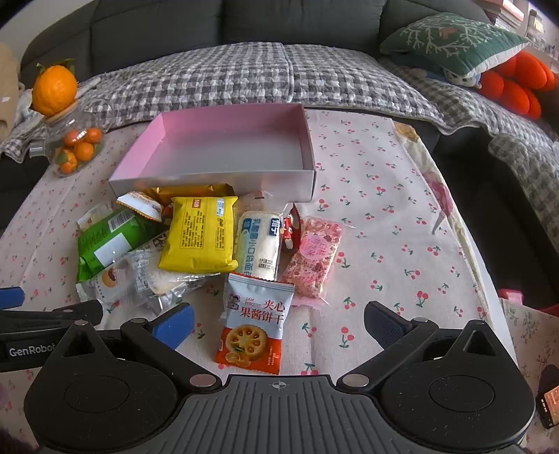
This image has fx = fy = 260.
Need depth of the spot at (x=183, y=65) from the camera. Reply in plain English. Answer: Its depth is about 49.1 cm.
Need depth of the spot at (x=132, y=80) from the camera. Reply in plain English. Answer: Its depth is about 45.9 cm.
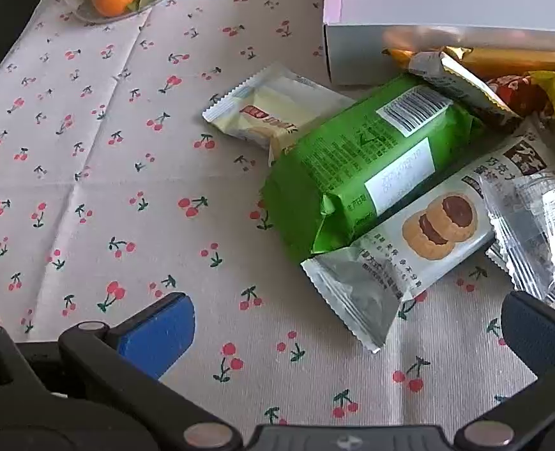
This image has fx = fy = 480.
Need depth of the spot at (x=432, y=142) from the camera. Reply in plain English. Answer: Its depth is about 20.8 cm.
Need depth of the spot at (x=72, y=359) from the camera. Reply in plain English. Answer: Its depth is about 8.7 cm.
